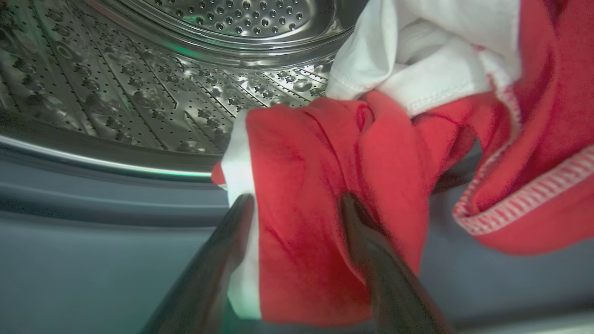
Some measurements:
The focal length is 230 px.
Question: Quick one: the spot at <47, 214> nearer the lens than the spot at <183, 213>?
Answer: Yes

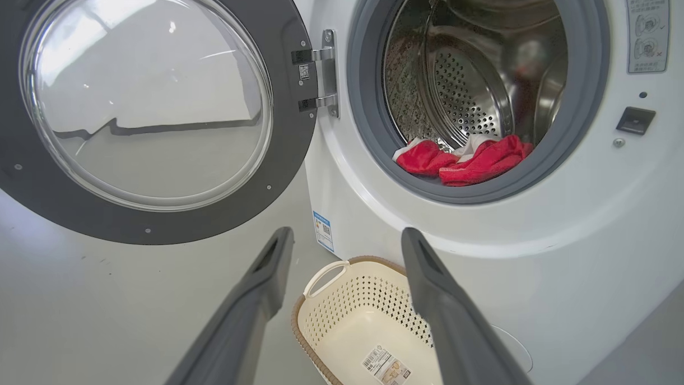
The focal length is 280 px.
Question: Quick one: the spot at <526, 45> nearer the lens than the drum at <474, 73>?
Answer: Yes

